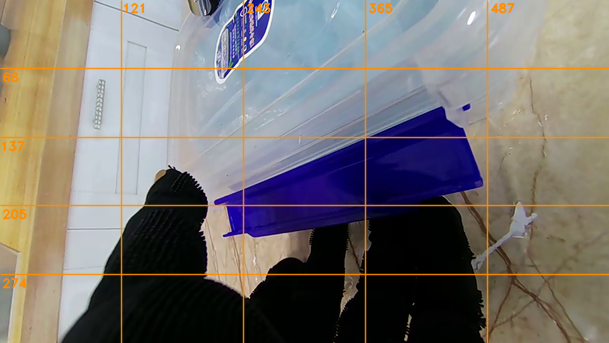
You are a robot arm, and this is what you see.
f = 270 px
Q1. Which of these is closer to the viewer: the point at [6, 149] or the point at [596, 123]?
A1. The point at [596, 123]

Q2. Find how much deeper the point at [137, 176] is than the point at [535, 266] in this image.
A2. 30.1 centimetres

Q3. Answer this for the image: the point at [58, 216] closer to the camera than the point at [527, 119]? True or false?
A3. False

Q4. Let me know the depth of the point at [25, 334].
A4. 27.9 centimetres

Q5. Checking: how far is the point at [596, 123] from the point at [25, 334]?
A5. 49.1 centimetres

